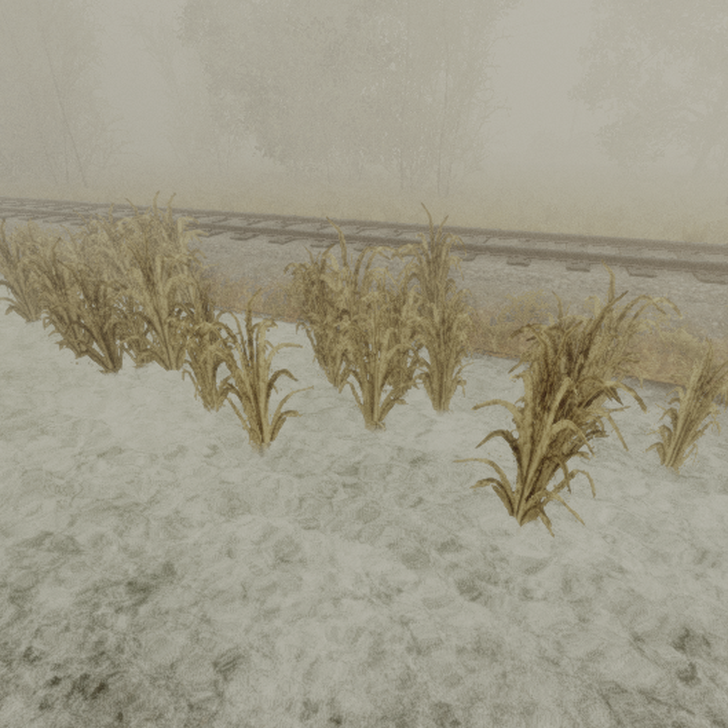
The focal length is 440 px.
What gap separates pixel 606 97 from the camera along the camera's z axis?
23978 mm

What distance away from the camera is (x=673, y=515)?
12.4ft

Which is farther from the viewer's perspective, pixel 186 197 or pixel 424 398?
pixel 186 197

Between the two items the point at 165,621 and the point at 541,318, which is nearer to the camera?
the point at 165,621

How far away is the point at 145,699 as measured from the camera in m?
2.64

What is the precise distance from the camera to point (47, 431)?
17.1 ft

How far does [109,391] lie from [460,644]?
533cm

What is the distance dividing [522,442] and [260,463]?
2.66m

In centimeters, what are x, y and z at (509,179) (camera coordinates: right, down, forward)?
(821, -1030, 2471)

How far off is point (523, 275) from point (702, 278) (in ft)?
8.86

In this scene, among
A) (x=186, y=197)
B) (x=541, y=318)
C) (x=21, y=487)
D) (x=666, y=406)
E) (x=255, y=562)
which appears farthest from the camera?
(x=186, y=197)

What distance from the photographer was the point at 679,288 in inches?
264

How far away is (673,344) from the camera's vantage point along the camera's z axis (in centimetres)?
578

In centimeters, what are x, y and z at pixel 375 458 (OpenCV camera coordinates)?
(12, 100, 461)

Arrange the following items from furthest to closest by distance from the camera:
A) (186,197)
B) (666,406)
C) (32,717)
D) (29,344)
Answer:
(186,197), (29,344), (666,406), (32,717)

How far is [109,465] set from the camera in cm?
462

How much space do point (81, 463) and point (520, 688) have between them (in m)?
4.52

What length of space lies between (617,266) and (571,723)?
286 inches

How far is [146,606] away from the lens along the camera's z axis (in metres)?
3.19

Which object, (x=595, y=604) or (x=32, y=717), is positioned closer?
(x=32, y=717)

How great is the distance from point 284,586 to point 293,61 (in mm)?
24516

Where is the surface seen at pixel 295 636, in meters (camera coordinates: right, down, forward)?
(-0.46, 1.86, 2.97)

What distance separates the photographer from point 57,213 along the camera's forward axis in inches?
486
